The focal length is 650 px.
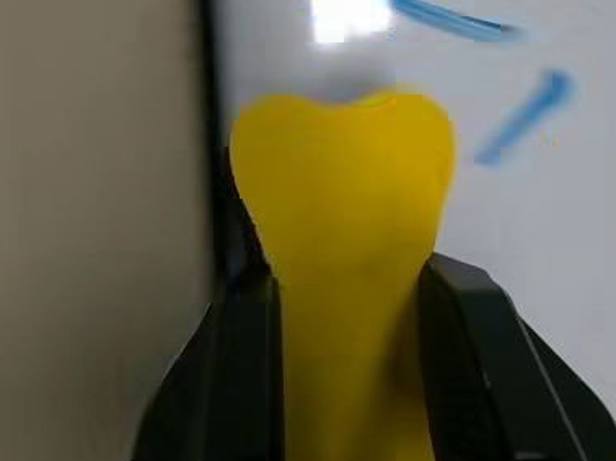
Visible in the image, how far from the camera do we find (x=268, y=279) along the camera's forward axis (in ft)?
0.282

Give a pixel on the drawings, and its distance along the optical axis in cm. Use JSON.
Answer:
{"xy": [527, 118], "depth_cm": 11.8}

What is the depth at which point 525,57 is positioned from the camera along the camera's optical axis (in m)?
0.117

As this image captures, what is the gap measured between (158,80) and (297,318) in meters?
0.046

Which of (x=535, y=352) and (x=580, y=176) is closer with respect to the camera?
(x=535, y=352)

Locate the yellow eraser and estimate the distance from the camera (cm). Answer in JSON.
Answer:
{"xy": [343, 258], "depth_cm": 8.9}

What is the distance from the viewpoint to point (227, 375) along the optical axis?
2.69 inches

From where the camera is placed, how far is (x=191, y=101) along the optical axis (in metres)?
0.106

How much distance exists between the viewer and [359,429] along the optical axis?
0.299 feet

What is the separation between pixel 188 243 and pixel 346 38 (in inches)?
1.75

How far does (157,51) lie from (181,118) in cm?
1.1

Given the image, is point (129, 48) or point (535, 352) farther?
point (129, 48)

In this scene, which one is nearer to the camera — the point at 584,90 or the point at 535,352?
the point at 535,352

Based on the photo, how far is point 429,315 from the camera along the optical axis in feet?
0.288

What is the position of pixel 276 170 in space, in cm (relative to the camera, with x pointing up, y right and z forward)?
(0.8, -0.4, 8.7)

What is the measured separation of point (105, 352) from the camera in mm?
100

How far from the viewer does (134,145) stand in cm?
10.3

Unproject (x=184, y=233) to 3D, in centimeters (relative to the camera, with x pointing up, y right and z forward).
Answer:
(-0.1, -2.0, 10.7)
